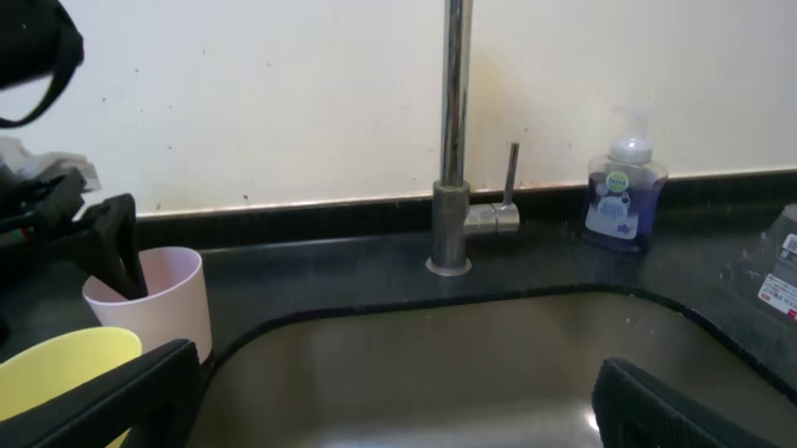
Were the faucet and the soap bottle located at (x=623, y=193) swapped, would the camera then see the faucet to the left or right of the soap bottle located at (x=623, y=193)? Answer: right
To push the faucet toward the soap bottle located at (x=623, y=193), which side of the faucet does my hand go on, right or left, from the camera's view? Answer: left
